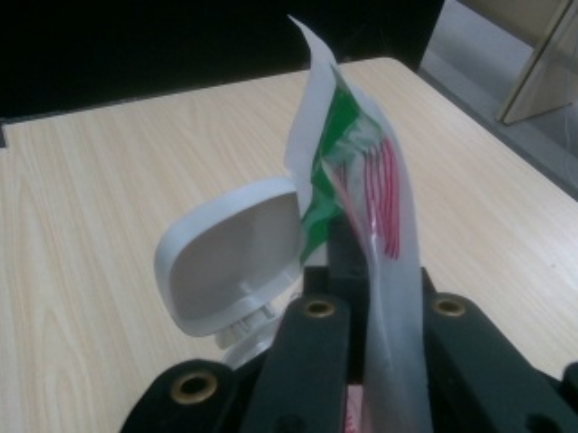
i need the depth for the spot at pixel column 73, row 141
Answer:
~42.8 cm
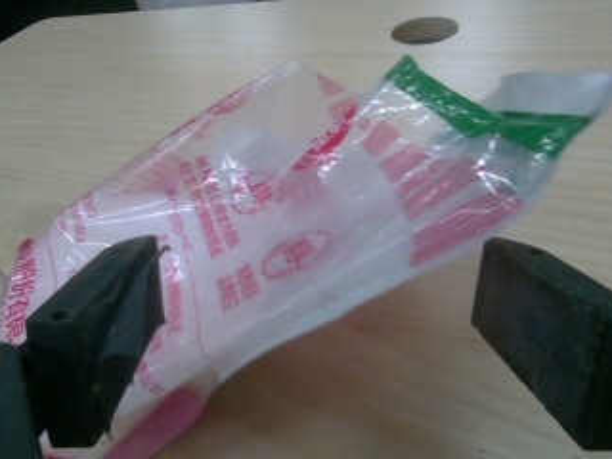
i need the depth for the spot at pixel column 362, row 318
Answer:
~16.5 cm
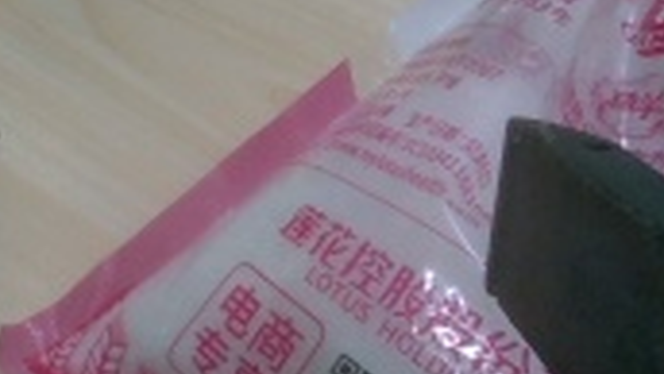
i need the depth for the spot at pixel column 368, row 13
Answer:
~26.4 cm
